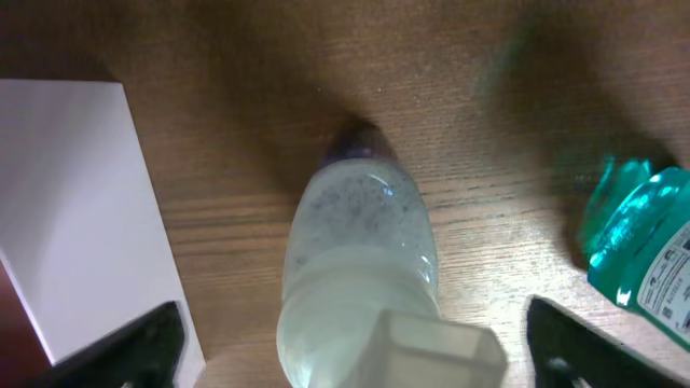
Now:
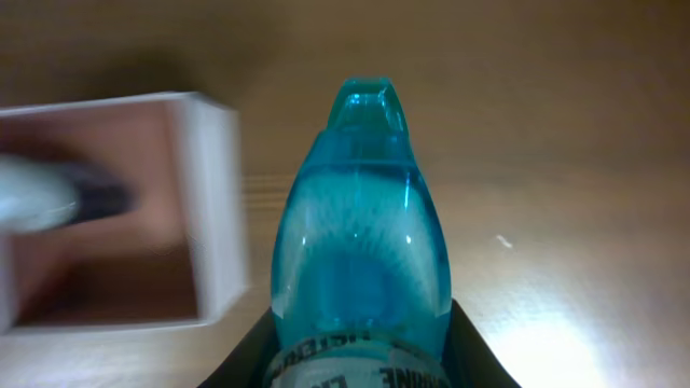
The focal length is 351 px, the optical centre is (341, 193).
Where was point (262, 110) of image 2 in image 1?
[186, 80]
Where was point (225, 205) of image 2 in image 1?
[137, 269]
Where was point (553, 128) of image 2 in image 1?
out of view
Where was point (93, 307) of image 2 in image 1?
out of view
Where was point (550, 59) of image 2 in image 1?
out of view
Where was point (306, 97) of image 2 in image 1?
[269, 50]
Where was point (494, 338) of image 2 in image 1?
out of view
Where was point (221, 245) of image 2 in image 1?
hidden
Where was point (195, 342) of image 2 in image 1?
out of view
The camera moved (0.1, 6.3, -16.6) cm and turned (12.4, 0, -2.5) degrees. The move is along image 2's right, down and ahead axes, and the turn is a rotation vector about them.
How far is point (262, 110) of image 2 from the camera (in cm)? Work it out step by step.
In image 1: (186, 80)
Lens distortion: small
Corrected for the turn = (186, 80) rotated by (-12.4, 0, 2.5) degrees = (196, 153)
Shift in x = 196 − 262 = -66 px
Pixels from centre = 196 − 341 = -145 px
Depth = (focal length × move right − pixels from centre × move ahead) ÷ shift = (351 × 0.1 − (-145) × (-16.6)) ÷ (-66) = (35.1 − 2407) ÷ (-66) = -2371.9 ÷ (-66) = 35.9 cm
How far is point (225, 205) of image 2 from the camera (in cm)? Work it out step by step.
In image 1: (137, 269)
Lens distortion: small
Corrected for the turn = (137, 269) rotated by (-12.4, 0, 2.5) degrees = (117, 344)
Shift in y = 344 − 205 = 139 px
Pixels from centre = 344 − 193 = 151 px
Depth = (focal length × move down − pixels from centre × move ahead) ÷ shift = (351 × 6.3 − 151 × (-16.6)) ÷ 139 = (2211.3 − (-2506.6)) ÷ 139 = 4717.9 ÷ 139 = 33.9 cm
